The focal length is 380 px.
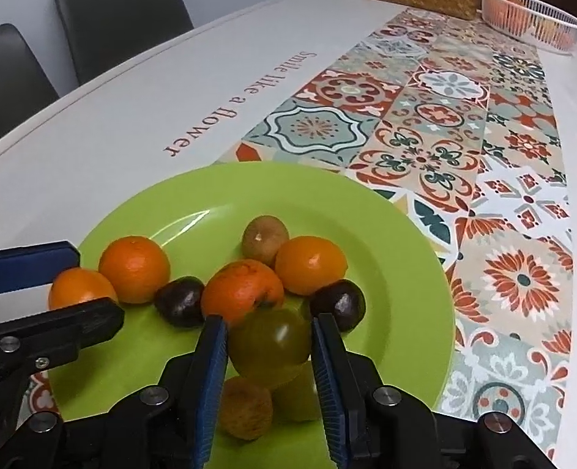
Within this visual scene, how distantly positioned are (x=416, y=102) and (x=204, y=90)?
0.757 feet

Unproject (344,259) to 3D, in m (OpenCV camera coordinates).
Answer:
(0.029, 0.013, 0.195)

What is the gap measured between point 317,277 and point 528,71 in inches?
20.84

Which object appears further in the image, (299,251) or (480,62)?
(480,62)

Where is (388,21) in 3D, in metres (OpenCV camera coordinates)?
(0.186, -0.384, 0.589)

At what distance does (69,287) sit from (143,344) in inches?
2.49

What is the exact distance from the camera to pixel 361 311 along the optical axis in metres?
0.18

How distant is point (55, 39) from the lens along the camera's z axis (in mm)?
731

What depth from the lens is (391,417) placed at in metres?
0.07

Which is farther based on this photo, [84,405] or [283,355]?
[84,405]

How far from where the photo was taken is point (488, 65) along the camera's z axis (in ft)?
1.50

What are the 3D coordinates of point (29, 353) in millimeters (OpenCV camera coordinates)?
(-79, 37, 92)

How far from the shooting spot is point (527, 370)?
0.552ft

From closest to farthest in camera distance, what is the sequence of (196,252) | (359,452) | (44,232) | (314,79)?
(359,452)
(196,252)
(44,232)
(314,79)

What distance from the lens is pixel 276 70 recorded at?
0.42m

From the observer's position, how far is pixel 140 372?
0.559 ft

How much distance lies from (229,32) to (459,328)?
0.56 metres

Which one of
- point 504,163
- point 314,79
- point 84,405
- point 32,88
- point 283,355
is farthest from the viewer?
point 32,88

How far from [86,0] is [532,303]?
1.04 m

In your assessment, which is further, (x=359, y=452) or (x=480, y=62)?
(x=480, y=62)

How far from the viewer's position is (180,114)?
1.170 feet

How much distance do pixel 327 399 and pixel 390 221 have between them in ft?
0.49

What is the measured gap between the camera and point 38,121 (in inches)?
14.68
